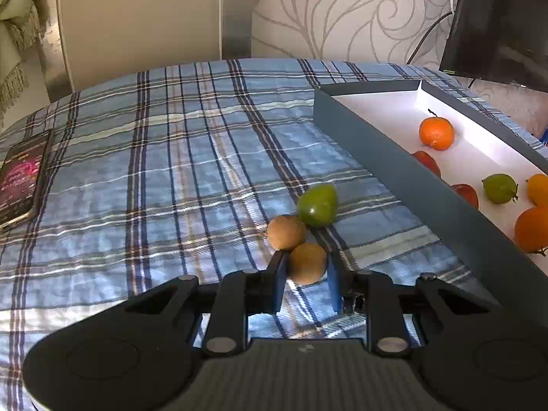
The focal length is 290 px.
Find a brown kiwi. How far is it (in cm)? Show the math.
Location: (286, 232)
Endpoints: (266, 231), (305, 234)
Size in pixels = sqrt((305 - 266)^2 + (234 - 231)^2) = 39 px
Real size: about 2.4 cm
Distance from the camera = focal length * real size / size in pixels = 290 * 2.4 / 39 = 17.8 cm
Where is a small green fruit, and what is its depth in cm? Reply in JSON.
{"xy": [500, 188], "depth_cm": 21.2}
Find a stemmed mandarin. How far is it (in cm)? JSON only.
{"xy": [436, 133], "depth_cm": 26.9}
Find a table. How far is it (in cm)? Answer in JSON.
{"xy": [153, 141], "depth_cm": 25.3}
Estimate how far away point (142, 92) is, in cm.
30.8
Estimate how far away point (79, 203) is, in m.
0.18
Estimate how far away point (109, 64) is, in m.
0.37
